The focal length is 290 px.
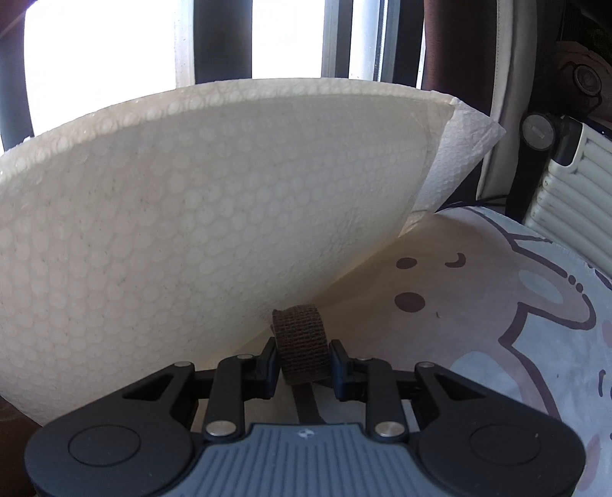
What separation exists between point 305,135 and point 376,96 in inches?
2.82

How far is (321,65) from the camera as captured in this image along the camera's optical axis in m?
0.255

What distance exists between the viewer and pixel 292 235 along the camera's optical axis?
0.498ft

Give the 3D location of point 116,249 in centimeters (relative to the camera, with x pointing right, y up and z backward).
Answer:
(-6.8, 1.1, -8.7)

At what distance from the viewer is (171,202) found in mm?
95

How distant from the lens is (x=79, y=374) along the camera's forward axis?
0.317 ft

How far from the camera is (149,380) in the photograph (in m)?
0.079

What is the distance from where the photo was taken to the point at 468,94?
0.853 feet

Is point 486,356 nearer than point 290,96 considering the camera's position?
No

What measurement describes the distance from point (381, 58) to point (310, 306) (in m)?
0.387

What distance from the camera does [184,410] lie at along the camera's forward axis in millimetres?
76

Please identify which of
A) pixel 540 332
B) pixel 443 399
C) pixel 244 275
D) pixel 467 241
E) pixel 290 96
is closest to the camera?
pixel 443 399

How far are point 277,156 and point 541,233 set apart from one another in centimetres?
40.2

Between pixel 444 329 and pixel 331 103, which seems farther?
pixel 444 329

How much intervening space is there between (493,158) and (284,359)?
1.256ft

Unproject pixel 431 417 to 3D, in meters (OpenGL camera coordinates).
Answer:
(0.037, -0.040, -0.070)

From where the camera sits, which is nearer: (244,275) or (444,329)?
(244,275)

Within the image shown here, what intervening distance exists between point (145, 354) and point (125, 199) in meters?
0.078

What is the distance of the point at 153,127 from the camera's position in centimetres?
8.2

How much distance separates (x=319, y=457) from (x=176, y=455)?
31 millimetres

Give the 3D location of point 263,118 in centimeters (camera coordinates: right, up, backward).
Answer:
(-1.8, 7.0, -11.0)

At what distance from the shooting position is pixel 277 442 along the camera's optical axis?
0.057m

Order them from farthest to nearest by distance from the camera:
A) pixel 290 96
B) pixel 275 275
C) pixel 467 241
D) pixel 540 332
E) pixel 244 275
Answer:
pixel 467 241, pixel 540 332, pixel 275 275, pixel 244 275, pixel 290 96
